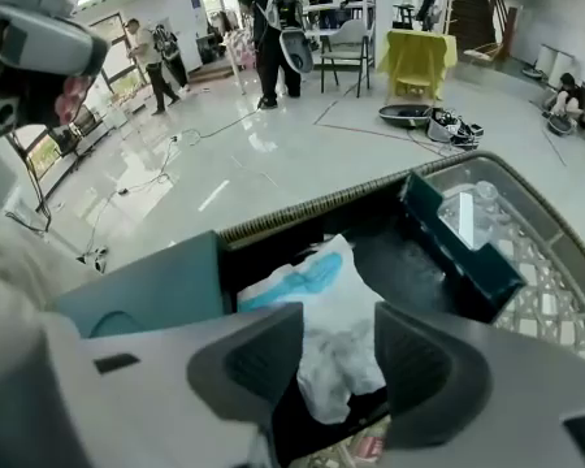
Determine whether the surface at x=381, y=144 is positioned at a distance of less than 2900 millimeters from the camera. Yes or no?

Yes

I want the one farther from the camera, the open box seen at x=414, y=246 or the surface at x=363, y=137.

The surface at x=363, y=137

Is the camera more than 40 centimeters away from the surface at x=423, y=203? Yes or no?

No

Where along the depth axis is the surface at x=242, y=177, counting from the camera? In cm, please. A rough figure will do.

~138 centimeters

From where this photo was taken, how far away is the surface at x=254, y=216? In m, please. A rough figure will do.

~1.17 meters

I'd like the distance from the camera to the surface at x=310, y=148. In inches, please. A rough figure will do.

~54 inches

